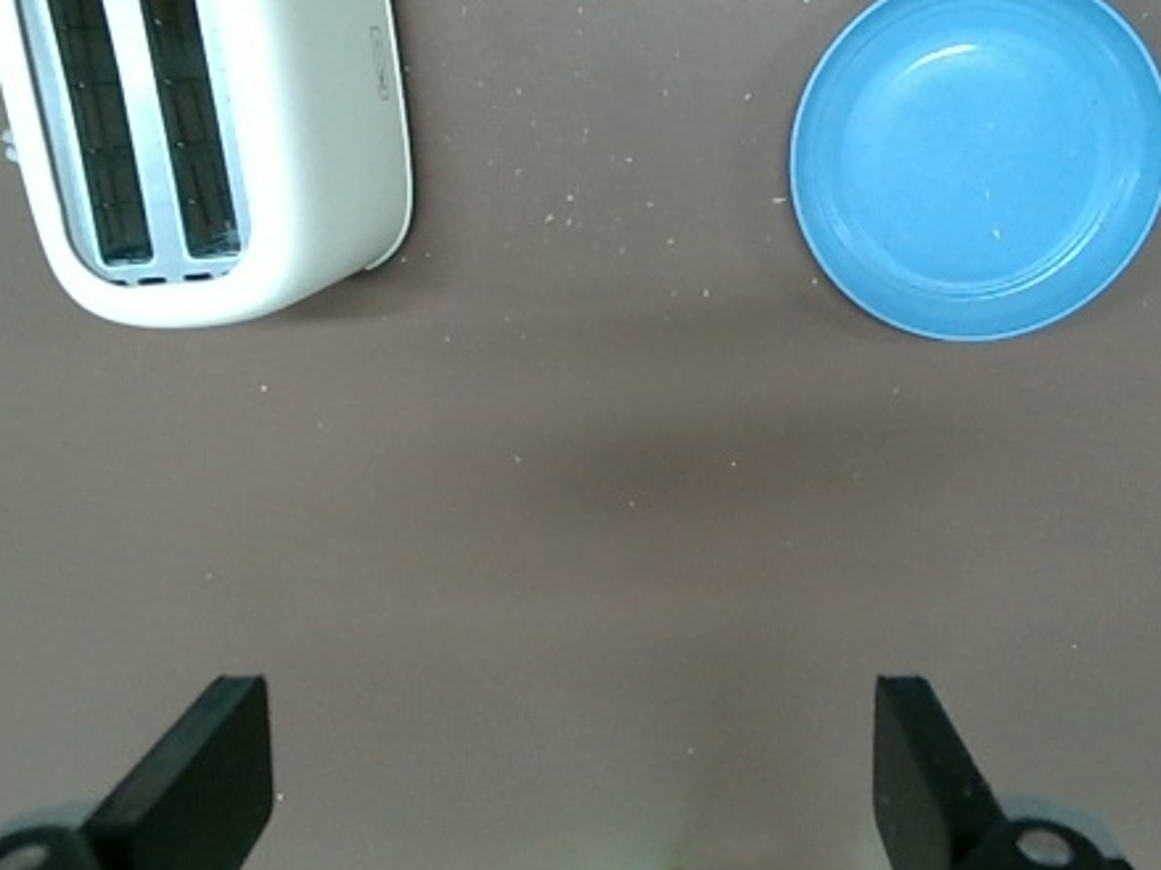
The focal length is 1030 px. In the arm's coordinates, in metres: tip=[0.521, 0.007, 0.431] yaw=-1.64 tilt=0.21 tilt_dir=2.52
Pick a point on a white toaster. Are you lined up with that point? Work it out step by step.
White toaster: pixel (183, 62)
Spot straight below the gripper: (709, 215)
Error right in the image ≈ -0.223 m
Error up in the image ≈ 0.093 m
Image right, in the arm's axes = (cos(yaw), sin(yaw)) = (cos(-1.64), sin(-1.64)) = (-0.069, -0.998)
Image up, in the arm's axes = (-sin(yaw), cos(yaw)) = (0.998, -0.069)
Move = error right × image right + error up × image up = -0.223 × (-0.069, -0.998) + 0.093 × (0.998, -0.069) = (0.108, 0.216) m
Goal = tip + move = (0.521, 0.007) + (0.108, 0.216) = (0.629, 0.223) m
Distance to move = √(0.108² + 0.216²) = 0.241 m
Lined up (within 0.02 m)? 0.241 ≥ 0.02, so no
